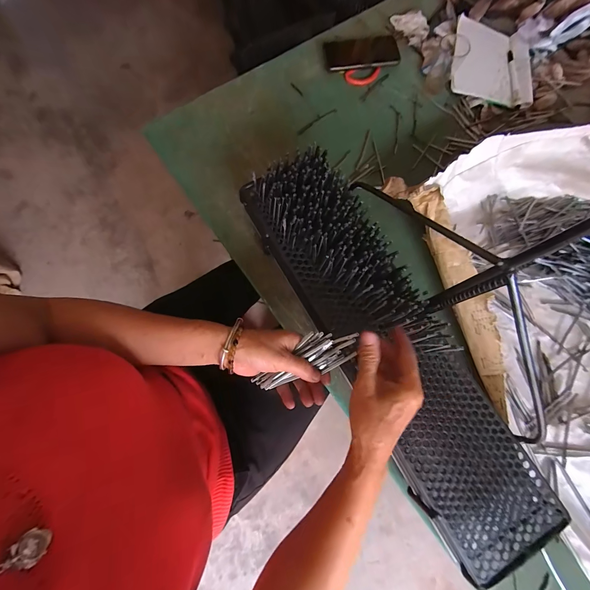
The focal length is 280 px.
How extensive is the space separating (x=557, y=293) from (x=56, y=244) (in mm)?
1603

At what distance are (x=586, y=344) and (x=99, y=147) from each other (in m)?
2.001

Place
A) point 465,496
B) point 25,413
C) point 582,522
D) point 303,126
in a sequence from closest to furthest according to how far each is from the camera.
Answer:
1. point 25,413
2. point 465,496
3. point 582,522
4. point 303,126

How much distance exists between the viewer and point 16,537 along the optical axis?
15.4cm

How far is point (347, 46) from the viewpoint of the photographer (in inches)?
23.56

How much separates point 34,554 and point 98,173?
5.719 feet

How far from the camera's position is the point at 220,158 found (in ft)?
1.899

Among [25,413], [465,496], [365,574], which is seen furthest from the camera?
[365,574]

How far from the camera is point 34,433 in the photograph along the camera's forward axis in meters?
0.195

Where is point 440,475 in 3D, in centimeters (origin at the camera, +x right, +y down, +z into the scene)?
(18.3, 22.7, 35.0)

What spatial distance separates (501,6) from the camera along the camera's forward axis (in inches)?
26.71

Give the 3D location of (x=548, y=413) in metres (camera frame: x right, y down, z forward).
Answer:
(0.401, 0.188, 0.441)

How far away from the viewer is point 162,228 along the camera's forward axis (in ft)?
4.018

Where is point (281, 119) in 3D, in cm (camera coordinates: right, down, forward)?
(-2.8, -37.3, 59.3)

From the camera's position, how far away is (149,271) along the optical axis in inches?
45.30

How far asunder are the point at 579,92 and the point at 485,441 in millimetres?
799

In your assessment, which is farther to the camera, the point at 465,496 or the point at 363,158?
the point at 363,158

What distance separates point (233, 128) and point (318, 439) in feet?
3.167

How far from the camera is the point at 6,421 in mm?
186

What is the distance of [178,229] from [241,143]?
730 mm

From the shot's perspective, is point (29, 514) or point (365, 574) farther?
point (365, 574)

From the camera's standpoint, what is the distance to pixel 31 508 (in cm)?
16.7
